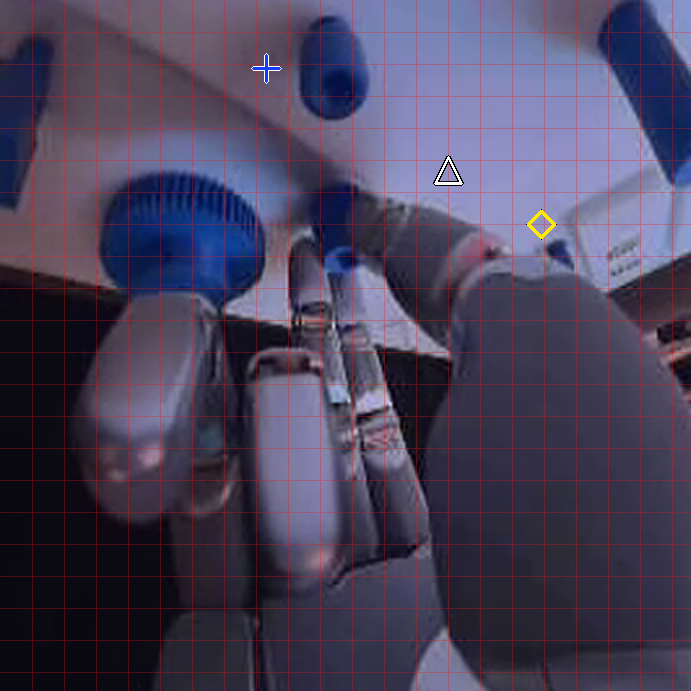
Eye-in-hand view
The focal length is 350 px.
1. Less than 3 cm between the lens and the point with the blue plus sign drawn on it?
no
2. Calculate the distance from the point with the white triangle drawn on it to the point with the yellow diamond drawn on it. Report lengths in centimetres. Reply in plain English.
The point with the white triangle drawn on it and the point with the yellow diamond drawn on it are 7.7 cm apart.
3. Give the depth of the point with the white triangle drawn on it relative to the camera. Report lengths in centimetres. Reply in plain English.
The z-distance from the camera to the point with the white triangle drawn on it is 11.0 cm.
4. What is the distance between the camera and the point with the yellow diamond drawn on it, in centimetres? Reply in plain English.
The range from the camera to the point with the yellow diamond drawn on it is 15.4 cm.
